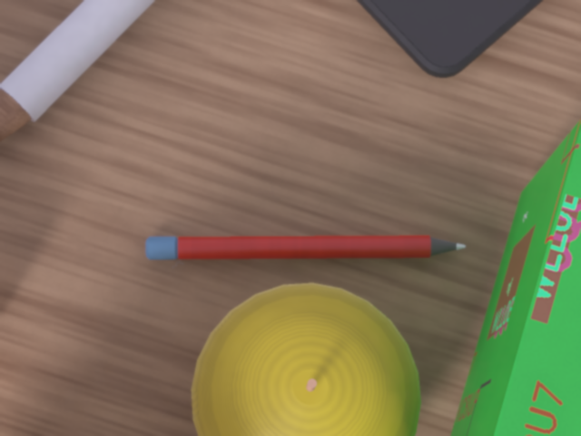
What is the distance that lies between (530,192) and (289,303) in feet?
0.31

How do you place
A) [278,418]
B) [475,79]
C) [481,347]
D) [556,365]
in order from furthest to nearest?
[475,79], [481,347], [278,418], [556,365]

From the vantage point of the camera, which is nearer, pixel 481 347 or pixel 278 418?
pixel 278 418

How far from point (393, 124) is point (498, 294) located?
0.240 ft

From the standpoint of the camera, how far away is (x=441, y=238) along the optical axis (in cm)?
47.5

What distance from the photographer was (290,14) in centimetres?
49.1

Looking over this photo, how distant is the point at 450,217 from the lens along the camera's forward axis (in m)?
0.48

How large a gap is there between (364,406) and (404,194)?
0.10 m

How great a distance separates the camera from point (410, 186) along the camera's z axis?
0.48 metres

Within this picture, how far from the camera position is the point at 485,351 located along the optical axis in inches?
17.29

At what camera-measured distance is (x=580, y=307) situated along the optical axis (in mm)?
375

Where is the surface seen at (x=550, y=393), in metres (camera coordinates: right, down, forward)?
(0.069, 0.047, 0.370)

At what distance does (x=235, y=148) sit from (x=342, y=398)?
4.57 inches

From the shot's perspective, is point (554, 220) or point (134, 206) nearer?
point (554, 220)

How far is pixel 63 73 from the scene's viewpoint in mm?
469

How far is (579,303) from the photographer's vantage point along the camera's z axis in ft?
1.23

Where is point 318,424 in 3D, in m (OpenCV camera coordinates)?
(0.008, 0.059, 0.397)
